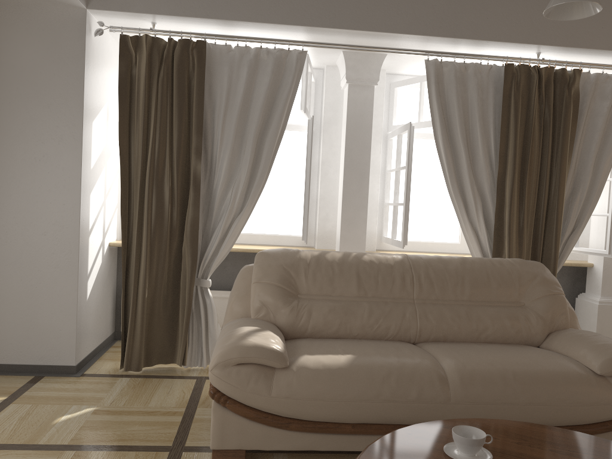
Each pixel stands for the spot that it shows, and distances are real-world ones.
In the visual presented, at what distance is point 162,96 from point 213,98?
335 mm

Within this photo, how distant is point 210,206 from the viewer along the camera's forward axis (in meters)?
3.62

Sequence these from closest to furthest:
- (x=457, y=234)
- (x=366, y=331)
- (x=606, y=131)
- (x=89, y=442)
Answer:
1. (x=89, y=442)
2. (x=366, y=331)
3. (x=606, y=131)
4. (x=457, y=234)

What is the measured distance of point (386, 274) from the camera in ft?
9.69

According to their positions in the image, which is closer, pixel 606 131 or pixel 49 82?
pixel 49 82

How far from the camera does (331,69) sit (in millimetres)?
4314

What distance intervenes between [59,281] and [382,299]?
79.8 inches

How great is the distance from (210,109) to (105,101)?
2.65ft

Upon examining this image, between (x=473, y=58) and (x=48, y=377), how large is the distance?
11.5 ft

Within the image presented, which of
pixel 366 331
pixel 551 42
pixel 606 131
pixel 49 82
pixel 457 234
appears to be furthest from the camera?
pixel 457 234

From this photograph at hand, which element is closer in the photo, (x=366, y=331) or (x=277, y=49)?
(x=366, y=331)

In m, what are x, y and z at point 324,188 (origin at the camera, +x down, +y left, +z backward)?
(-0.34, -0.15, -4.36)

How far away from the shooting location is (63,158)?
3.32 meters

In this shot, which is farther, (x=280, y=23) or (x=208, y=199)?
(x=208, y=199)

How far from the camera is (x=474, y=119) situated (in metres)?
3.70

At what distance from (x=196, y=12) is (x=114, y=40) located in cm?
92

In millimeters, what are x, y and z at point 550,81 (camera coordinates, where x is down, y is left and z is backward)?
(-1024, -1690, -3670)

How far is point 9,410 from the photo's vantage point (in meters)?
2.79

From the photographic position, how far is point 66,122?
3.30 m

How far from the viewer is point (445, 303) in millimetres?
2930

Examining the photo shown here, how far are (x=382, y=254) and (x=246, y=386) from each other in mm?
1225

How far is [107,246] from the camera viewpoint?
398 centimetres

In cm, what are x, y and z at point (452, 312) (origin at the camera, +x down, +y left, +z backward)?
(45, -79, -288)
